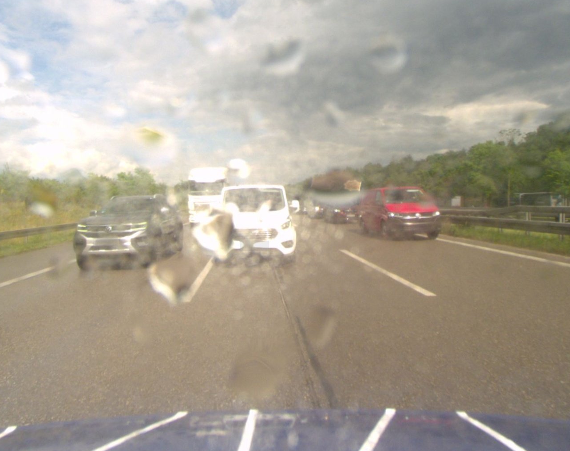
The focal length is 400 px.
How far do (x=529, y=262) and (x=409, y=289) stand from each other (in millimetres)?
4482

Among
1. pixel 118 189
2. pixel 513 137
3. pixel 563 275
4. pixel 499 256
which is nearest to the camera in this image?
pixel 563 275

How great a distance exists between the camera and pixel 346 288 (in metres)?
7.75

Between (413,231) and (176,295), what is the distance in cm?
946

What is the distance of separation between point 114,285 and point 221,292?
2500 mm

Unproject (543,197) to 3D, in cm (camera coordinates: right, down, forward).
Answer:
(4881, -548, 8125)

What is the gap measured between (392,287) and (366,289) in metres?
0.48

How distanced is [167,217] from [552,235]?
1002 centimetres

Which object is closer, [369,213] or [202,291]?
[202,291]

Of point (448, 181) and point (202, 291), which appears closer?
point (202, 291)

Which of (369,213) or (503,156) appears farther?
(503,156)

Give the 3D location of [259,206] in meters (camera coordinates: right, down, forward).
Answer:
(-0.79, -0.55, 11.57)

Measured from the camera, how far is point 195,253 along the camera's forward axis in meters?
13.0

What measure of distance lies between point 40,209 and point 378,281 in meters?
30.3

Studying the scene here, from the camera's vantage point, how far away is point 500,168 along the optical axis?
223 feet

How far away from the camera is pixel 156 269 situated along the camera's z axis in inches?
371

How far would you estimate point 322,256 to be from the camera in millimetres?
11851

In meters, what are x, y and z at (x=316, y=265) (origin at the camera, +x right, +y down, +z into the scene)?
(0.72, 1.00, 10.24)

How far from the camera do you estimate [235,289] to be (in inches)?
304

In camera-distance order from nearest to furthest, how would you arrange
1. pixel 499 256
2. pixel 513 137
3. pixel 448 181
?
1. pixel 499 256
2. pixel 513 137
3. pixel 448 181

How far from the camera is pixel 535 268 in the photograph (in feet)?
30.8

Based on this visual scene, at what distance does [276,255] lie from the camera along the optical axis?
9.65 metres

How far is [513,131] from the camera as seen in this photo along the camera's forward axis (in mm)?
64718
